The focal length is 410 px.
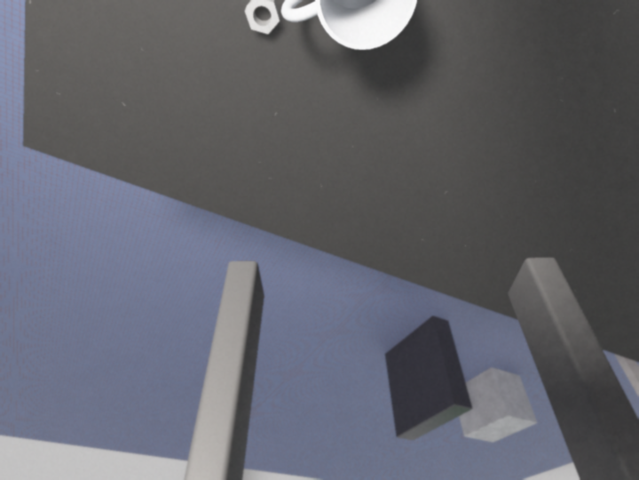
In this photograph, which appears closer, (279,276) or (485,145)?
(485,145)

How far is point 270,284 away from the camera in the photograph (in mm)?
2127

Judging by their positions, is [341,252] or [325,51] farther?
[341,252]

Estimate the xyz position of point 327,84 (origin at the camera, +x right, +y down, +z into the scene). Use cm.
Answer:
(0.9, -19.4, 51.2)

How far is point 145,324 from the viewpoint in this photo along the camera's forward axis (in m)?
2.38

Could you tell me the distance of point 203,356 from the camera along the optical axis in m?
2.64

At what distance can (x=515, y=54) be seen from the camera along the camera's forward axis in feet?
1.60

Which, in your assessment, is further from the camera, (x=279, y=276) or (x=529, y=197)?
(x=279, y=276)

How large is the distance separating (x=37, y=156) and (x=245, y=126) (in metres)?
1.41

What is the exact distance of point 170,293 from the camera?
2170 mm

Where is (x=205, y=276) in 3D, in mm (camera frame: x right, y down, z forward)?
(-578, 187, 2075)

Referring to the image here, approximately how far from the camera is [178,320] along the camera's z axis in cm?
234.7

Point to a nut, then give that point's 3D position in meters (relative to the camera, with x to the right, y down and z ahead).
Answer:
(256,21), at (-0.069, -0.239, 0.448)

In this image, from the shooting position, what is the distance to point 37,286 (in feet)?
6.93

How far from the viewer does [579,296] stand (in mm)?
833

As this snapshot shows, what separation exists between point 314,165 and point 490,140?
0.25 metres

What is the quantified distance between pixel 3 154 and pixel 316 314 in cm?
159.2

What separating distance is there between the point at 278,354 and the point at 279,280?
2.460 ft
